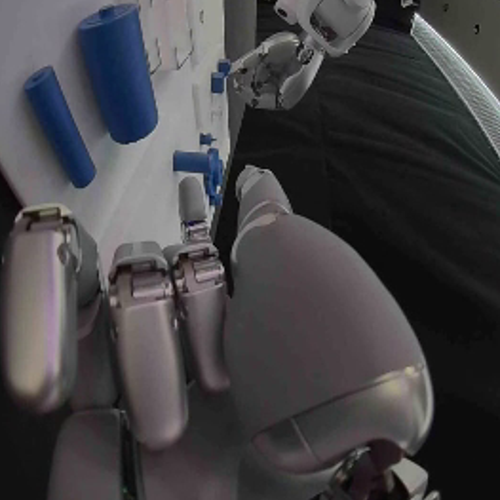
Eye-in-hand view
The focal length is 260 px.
object length the blue cylinder at x=111, y=40 ... 6.5 cm
